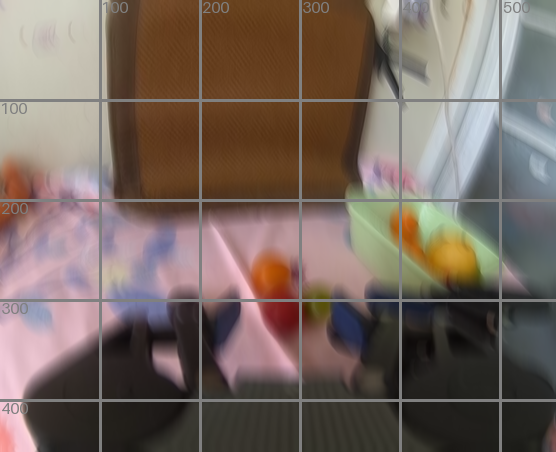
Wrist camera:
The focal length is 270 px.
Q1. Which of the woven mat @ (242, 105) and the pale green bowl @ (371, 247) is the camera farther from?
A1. the woven mat

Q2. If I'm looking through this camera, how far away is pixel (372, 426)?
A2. 41mm

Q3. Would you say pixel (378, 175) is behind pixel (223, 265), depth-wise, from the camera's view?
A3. yes

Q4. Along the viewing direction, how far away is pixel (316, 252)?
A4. 280mm

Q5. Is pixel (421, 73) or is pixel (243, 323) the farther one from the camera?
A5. pixel (421, 73)

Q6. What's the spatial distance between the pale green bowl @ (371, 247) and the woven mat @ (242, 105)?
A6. 238mm

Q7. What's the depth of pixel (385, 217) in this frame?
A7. 336mm

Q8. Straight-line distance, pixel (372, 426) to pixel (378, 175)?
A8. 482mm

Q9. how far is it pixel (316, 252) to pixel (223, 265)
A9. 99mm

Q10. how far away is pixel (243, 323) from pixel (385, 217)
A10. 237mm

